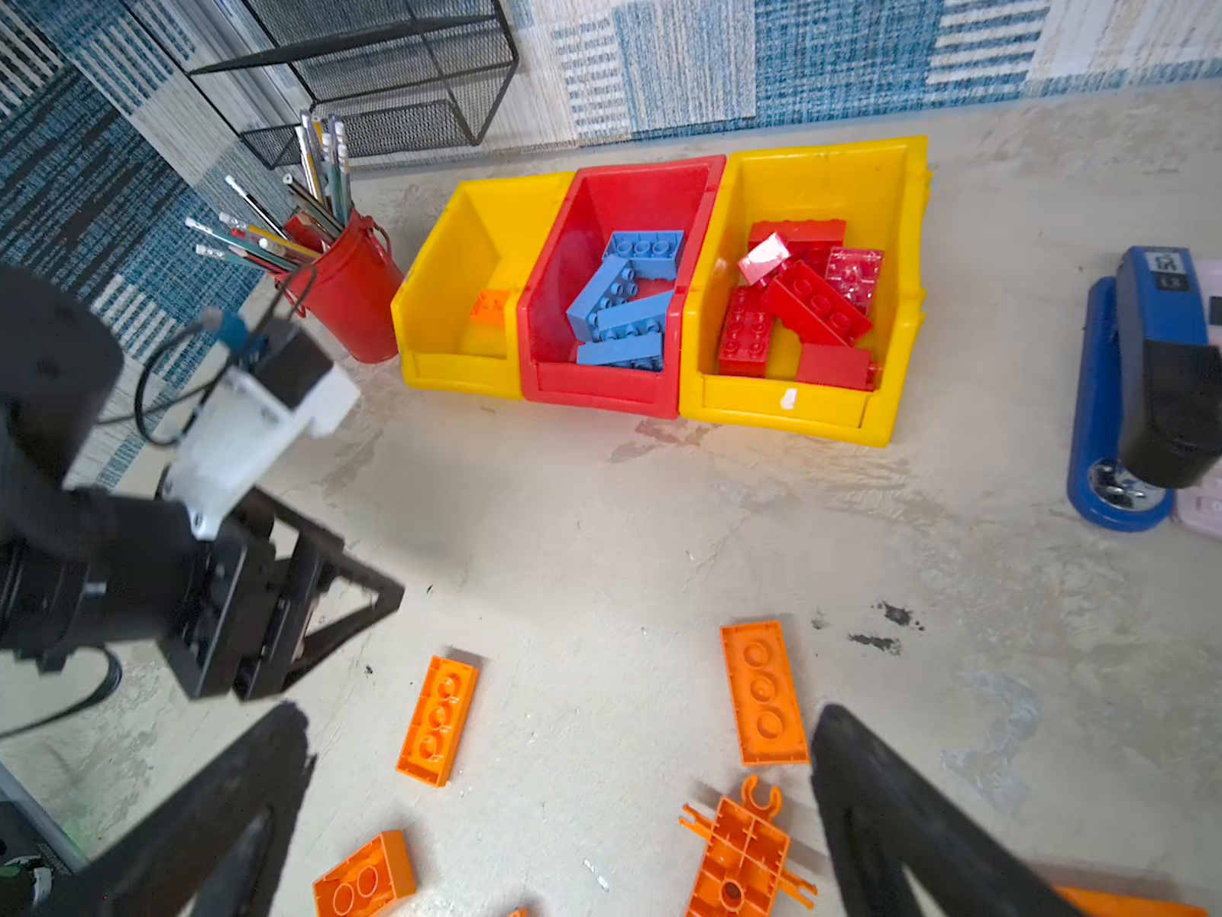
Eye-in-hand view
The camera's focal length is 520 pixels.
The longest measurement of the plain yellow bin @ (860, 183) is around 7 inches.
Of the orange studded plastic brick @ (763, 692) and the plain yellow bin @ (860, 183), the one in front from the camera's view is the orange studded plastic brick.
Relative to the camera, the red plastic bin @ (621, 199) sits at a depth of 17 inches.
